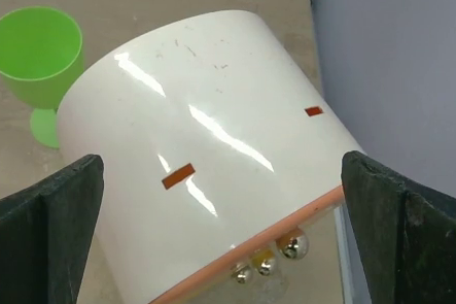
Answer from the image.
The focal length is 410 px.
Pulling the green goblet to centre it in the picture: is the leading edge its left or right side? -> right
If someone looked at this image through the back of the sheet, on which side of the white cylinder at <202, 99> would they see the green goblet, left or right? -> right
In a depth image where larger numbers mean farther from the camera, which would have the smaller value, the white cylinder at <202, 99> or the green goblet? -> the white cylinder
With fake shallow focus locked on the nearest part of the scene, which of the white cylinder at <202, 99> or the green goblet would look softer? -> the green goblet
